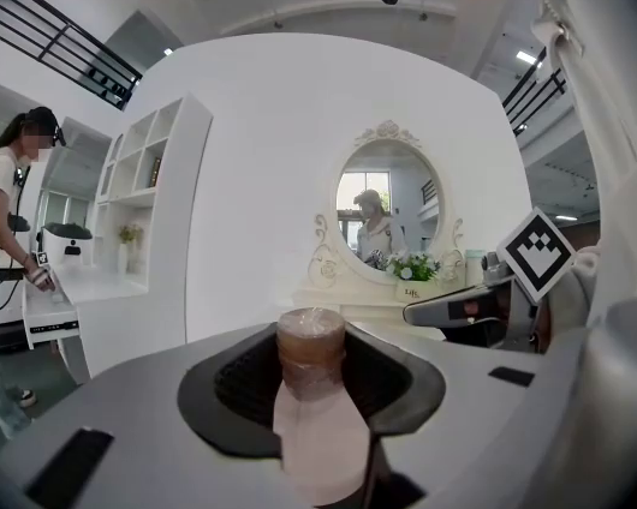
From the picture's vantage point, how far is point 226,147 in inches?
34.20

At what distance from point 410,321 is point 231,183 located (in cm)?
98.3

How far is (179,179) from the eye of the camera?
2.553 feet

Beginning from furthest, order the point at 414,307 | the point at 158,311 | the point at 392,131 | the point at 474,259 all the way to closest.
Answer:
the point at 158,311 → the point at 392,131 → the point at 474,259 → the point at 414,307

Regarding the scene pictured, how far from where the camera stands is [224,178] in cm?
86.6

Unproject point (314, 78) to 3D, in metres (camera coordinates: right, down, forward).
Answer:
(-0.015, -1.018, 0.772)

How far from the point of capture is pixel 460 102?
645mm

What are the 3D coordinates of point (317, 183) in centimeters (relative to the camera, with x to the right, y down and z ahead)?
(-0.1, -31.9, 76.9)

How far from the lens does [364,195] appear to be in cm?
74.1

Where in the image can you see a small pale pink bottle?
[316, 413]

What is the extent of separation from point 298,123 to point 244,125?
34.3 centimetres

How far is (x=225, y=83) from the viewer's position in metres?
0.892

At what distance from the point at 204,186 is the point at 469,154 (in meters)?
1.418

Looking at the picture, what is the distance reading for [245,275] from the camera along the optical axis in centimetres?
83.5

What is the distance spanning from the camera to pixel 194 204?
0.905m

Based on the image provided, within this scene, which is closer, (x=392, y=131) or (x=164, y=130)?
(x=392, y=131)

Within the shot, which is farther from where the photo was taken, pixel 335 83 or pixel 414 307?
pixel 335 83

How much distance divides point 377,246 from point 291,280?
39.7 centimetres
